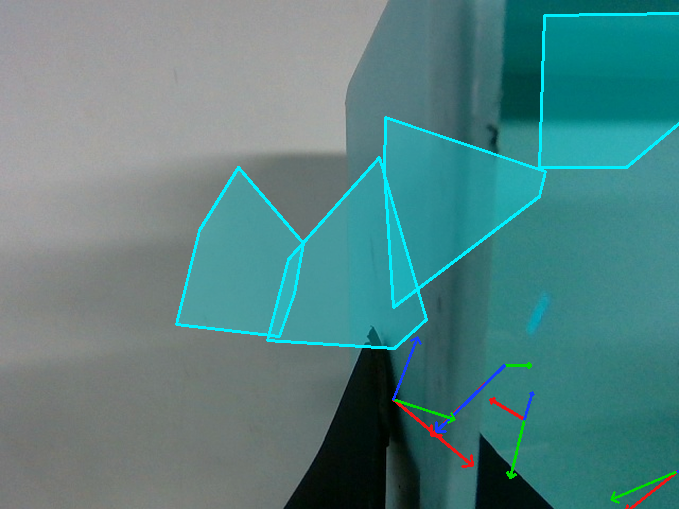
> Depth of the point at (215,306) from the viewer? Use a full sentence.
From the viewpoint of this photo, the point at (215,306) is 8.2 in away.
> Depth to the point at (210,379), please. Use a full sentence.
The image puts the point at (210,379) at a depth of 8.3 in.
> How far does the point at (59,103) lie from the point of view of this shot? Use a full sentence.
Along the camera's viewing axis, the point at (59,103) is 7.5 in out.
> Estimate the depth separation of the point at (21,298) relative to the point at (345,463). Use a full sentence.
Along the depth axis, the point at (21,298) lies beyond the point at (345,463) by 5.1 in.
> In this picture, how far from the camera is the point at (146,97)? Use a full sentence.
The distance between the lens and the point at (146,97) is 7.7 in.
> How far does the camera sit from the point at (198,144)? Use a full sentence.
The camera depth at the point at (198,144) is 7.9 in.
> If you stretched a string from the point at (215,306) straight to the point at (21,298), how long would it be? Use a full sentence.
The Euclidean distance from the point at (215,306) to the point at (21,298) measures 3.4 in.
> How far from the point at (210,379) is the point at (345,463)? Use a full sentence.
The point at (210,379) lies at a distance from the point at (345,463) of about 6.4 in.
